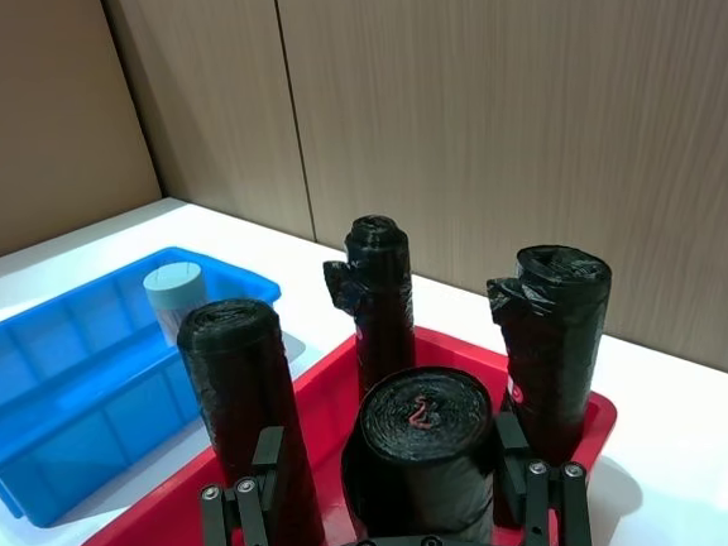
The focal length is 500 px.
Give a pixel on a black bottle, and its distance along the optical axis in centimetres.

<420, 461>, 14 centimetres

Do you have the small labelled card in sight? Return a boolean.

False

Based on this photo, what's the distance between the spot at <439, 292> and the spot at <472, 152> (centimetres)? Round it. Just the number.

16

